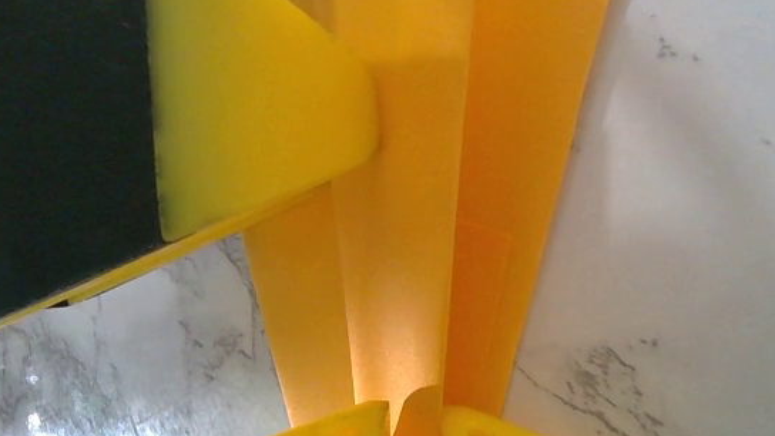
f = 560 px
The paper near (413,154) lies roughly 0.046 m from the fingertips.
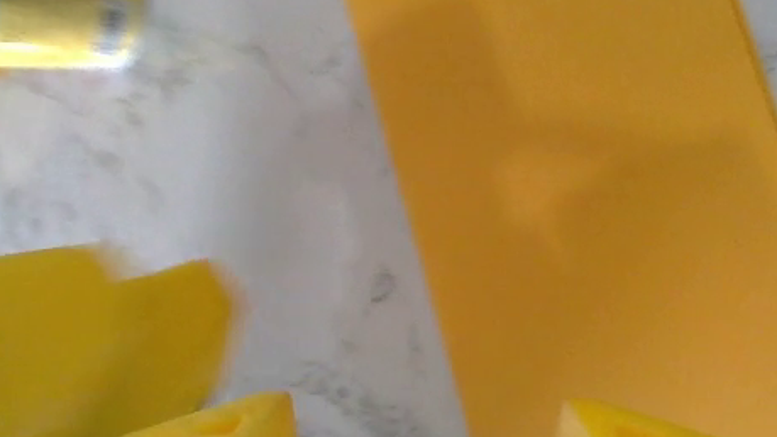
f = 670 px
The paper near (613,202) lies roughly 0.077 m from the fingertips.
